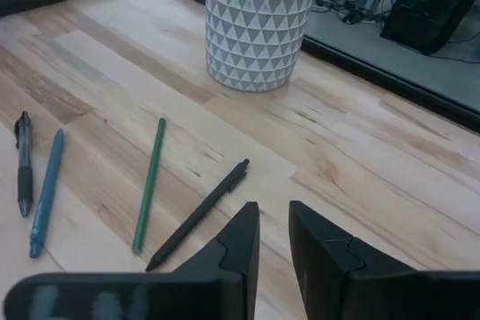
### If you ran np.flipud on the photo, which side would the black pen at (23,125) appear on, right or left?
left

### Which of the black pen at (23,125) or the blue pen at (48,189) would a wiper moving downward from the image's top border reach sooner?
the black pen

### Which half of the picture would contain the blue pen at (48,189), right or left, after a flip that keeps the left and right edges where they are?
left

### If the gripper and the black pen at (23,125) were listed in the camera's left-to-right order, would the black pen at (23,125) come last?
no

